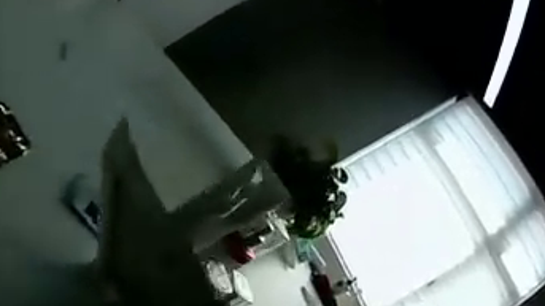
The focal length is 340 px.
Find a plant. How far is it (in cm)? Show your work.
Pixel: (313, 181)
Edges: (301, 145), (326, 230)
Size in the image = sqrt((326 - 301)**2 + (230 - 145)**2) = 89 px
Real size ~ 30.9 cm
Distance from the camera = focal length * real size / size in the image = 340 * 30.9 / 89 = 118.0 cm
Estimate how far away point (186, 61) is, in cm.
329.6
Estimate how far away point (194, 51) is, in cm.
321.7
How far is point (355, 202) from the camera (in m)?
2.577
